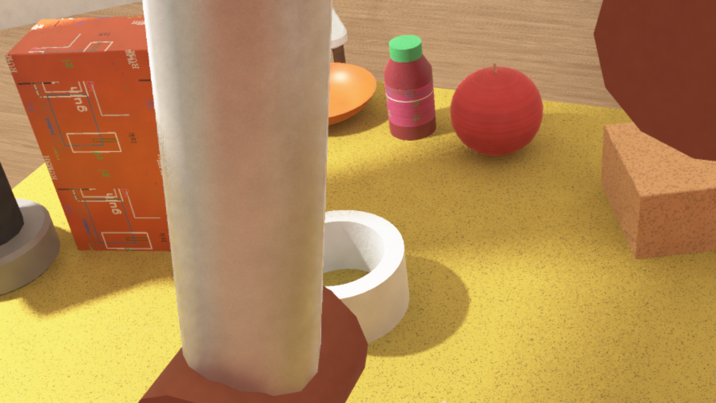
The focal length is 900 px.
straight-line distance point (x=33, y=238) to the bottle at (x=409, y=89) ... 35.5 centimeters.
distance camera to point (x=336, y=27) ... 214.8 centimeters.
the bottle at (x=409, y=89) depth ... 83.3 centimeters.
